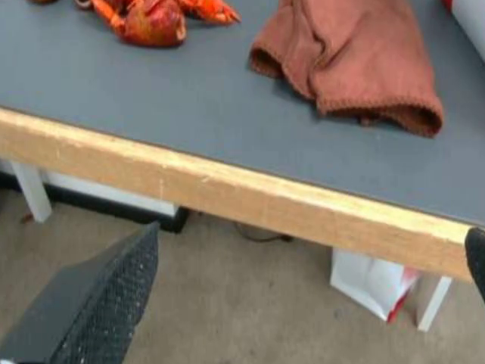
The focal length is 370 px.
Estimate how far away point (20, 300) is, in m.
0.977
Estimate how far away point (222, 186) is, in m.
0.207
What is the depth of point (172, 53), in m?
0.283
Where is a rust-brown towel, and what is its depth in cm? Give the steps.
Position in the image: (343, 38)
Endpoints: (264, 25), (433, 72)
Span in pixels = sqrt((433 - 264)^2 + (72 - 25)^2) = 175 px
Real span ≈ 13.1 cm
Distance = focal length * real span / span in pixels = 370 * 13.1 / 175 = 27.7 cm
